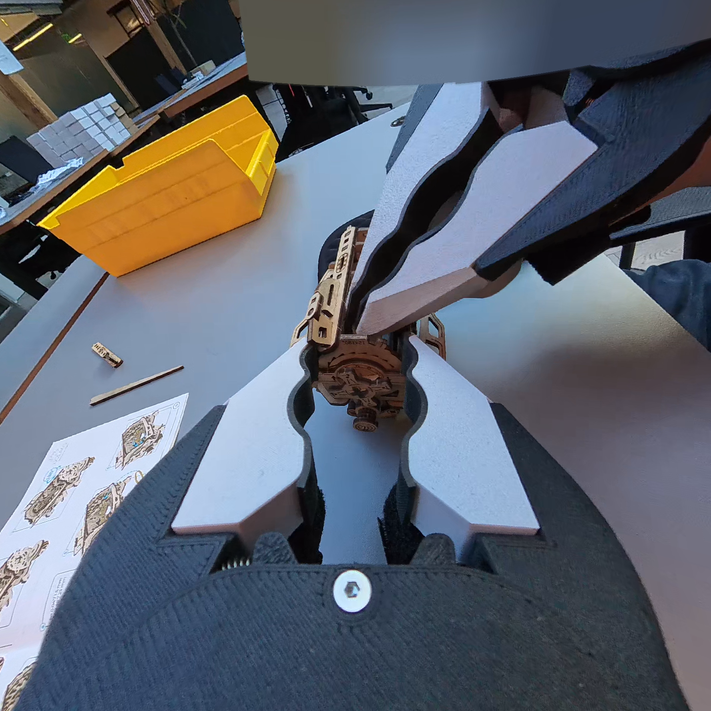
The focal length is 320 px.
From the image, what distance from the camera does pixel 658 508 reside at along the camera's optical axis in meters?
0.119

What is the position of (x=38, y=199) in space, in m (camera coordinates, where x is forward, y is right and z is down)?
(1.856, -1.747, -0.858)

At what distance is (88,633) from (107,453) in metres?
0.264

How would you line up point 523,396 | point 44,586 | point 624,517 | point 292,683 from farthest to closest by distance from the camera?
point 44,586
point 523,396
point 624,517
point 292,683

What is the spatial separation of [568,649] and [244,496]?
60mm

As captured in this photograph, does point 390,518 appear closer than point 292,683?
No

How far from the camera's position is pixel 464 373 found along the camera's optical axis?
0.614ft

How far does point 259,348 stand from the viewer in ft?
0.895

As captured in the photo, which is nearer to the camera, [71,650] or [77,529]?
[71,650]

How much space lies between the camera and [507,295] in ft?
0.697

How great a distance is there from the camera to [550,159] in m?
0.089

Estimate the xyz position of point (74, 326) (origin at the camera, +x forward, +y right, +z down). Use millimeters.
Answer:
(456, -388, -39)

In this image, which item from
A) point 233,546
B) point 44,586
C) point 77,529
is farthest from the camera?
point 77,529

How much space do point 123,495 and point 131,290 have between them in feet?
1.134

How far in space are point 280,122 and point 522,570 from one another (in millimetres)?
5298

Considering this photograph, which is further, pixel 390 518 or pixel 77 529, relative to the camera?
pixel 77 529

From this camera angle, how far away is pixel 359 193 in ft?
1.289

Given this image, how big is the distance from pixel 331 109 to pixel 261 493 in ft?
7.640

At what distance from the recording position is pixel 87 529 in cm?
20.9

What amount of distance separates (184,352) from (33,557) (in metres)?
0.175

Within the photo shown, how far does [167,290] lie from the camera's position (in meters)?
0.420

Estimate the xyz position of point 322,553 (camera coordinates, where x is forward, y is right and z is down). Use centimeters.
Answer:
(15.2, -1.6, 9.5)

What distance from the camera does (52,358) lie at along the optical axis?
1.355ft
